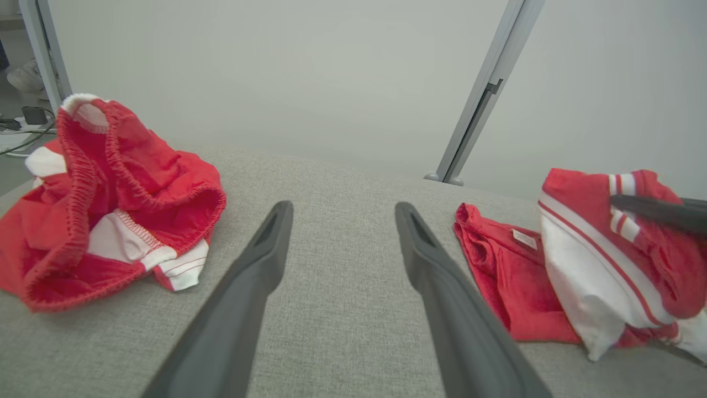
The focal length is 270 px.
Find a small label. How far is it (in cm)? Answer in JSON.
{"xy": [519, 235], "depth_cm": 30.2}
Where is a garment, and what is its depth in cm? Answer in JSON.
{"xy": [111, 223], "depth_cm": 19.8}
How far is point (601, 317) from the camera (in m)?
0.20
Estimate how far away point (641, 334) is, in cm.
22.1
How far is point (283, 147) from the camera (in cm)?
71.5
